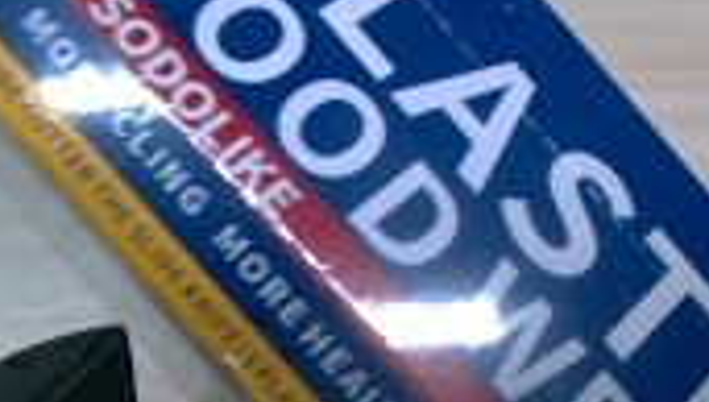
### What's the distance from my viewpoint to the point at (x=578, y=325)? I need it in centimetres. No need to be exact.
9 centimetres, roughly.

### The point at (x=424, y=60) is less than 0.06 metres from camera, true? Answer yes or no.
No

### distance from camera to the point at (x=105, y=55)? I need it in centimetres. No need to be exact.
It's roughly 9 centimetres from the lens.

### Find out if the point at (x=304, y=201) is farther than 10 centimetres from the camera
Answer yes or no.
No

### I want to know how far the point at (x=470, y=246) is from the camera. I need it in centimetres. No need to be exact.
9 centimetres or so.

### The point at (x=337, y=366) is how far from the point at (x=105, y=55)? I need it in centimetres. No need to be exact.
About 3 centimetres apart.

